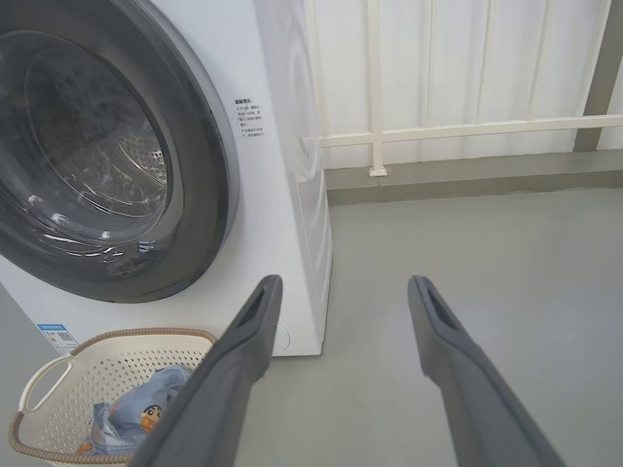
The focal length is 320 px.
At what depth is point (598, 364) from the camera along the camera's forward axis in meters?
0.522

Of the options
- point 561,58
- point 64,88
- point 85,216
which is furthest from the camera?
point 561,58

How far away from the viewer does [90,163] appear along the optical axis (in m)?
0.512

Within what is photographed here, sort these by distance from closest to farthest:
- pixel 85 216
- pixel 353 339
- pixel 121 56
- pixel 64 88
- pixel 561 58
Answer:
pixel 121 56
pixel 64 88
pixel 85 216
pixel 353 339
pixel 561 58

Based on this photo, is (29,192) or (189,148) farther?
(29,192)

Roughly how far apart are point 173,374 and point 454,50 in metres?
1.235

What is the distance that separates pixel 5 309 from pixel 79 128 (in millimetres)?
821

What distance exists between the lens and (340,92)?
3.833 ft

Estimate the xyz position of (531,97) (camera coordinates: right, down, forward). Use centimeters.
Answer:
(76.7, -47.6, 106.6)

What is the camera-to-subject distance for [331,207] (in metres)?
1.245

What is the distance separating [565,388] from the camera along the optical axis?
0.497 metres

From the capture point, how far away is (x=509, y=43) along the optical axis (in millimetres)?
1027

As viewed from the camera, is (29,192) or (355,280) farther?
(355,280)

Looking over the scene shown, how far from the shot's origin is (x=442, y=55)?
3.523 ft

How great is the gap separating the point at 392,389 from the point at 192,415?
1.876ft

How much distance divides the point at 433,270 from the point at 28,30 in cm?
85.0

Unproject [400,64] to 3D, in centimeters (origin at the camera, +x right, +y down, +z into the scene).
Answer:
(30.8, -59.2, 110.7)

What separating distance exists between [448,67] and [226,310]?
1078mm

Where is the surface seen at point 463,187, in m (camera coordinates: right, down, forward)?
(0.558, -0.170, 1.156)

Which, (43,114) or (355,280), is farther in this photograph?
(355,280)

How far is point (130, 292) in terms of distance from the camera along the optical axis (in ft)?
1.702

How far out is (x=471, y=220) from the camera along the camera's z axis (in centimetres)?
101.7

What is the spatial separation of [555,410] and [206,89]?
67.3cm
